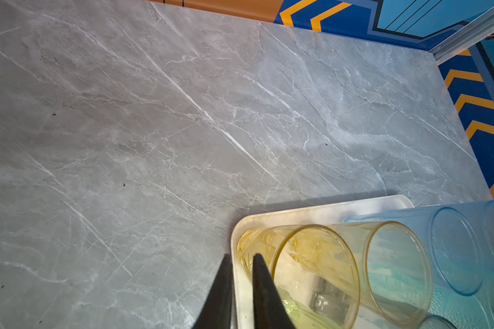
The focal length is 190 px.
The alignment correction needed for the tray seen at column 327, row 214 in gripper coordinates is 5.9 in to the right and 5.6 in down.
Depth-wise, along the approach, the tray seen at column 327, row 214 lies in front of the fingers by 7.4 in.
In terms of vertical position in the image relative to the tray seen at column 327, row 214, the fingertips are further down.
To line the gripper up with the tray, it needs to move 5.9 in to the right.
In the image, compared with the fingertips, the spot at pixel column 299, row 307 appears lower.
